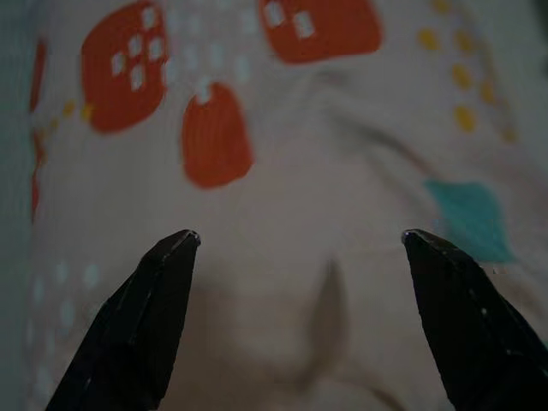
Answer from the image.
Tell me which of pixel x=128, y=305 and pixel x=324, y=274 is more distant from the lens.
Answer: pixel x=324, y=274
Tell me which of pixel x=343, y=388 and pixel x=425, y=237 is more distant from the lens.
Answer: pixel x=343, y=388
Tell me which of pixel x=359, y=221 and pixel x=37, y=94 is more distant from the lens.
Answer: pixel x=37, y=94
